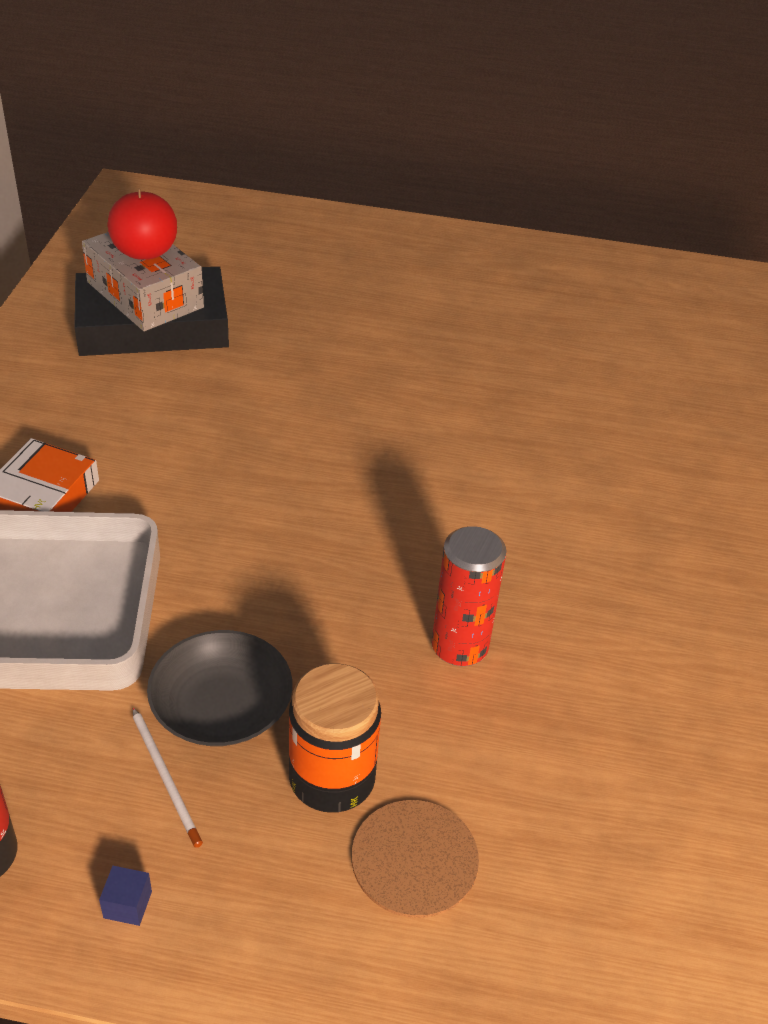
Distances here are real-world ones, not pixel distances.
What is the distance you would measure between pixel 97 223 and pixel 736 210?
2310mm

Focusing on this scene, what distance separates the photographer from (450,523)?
1208 mm

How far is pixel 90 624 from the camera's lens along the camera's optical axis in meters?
1.08

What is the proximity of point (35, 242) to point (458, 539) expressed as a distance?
7.779 ft

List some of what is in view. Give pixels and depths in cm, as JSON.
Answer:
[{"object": "can", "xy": [468, 595], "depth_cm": 100.4}, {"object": "bowl", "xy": [219, 688], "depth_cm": 103.7}]

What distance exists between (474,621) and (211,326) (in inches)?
21.41

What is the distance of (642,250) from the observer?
1.61m

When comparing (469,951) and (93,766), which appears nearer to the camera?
(469,951)

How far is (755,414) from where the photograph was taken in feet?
4.48

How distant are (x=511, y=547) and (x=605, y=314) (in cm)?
44.6

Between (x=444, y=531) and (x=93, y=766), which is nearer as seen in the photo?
(x=93, y=766)

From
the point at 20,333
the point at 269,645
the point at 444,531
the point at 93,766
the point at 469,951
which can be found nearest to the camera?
the point at 469,951

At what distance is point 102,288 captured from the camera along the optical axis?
4.535 ft

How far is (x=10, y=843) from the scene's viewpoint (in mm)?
900

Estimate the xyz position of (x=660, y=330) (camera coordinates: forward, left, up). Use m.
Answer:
(1.476, -0.345, 0.226)

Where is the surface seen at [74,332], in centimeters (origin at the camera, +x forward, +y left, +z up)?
(140.6, 36.8, 21.3)

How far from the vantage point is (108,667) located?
1.01 metres

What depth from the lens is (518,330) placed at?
1.46m
